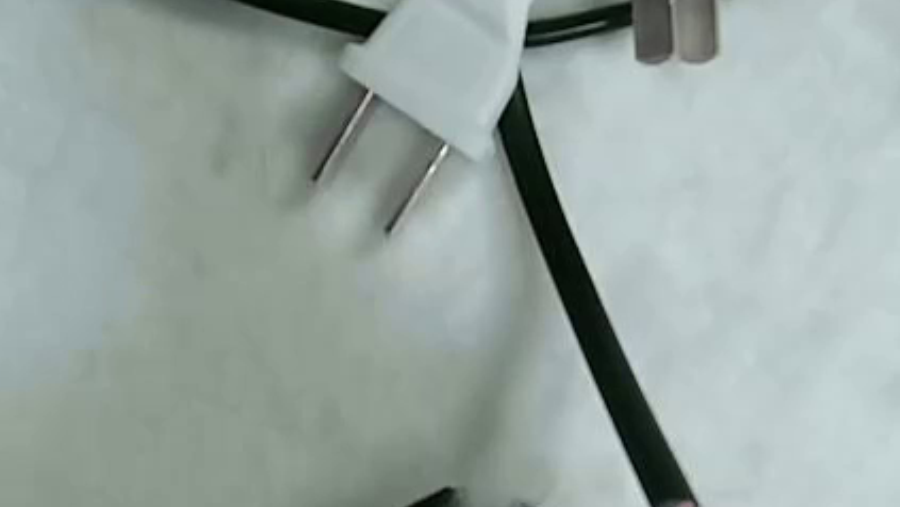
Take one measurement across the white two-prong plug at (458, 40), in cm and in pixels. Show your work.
True span ≈ 1.8 cm
Edges: (391, 14), (518, 64)
Apparent span = √((518 - 391)² + (64 - 14)²) = 136 px
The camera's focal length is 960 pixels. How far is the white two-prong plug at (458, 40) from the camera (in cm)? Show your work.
Depth = focal length × true span / apparent span = 960 × 1.8 / 136 = 12.7 cm
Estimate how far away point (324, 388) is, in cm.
13.5
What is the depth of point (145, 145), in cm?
13.8
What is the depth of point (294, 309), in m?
0.136
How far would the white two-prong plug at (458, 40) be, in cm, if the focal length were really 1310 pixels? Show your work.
Depth = focal length × true span / apparent span = 1310 × 1.8 / 136 = 17.3 cm
